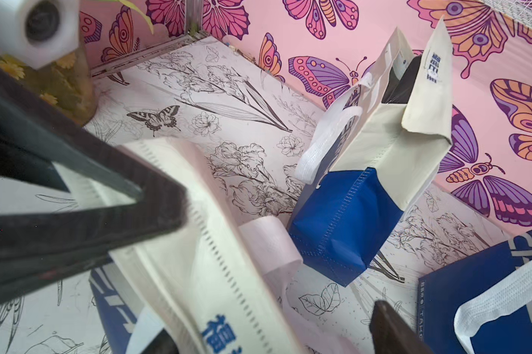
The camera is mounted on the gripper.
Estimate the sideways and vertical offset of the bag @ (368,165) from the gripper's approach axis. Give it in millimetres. right 85, down 24
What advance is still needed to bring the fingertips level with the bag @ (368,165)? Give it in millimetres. 180
